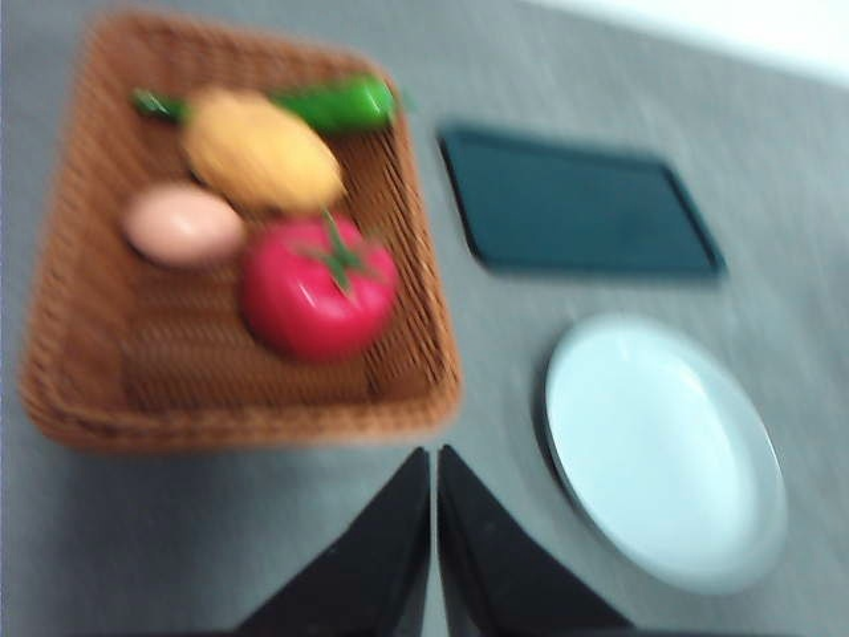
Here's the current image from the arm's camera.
Sorting the image centre and the orange fruit @ column 263, row 149 by x descending, which comes first, the object or the centre?
The centre
Which half of the picture would contain the part of the basket @ column 80, row 385, right or left, after a flip that keeps the top and bottom edges where they are?
Right
Where, right or left, would the orange fruit @ column 263, row 149 be in a left-right mirrored copy of the picture?
Right
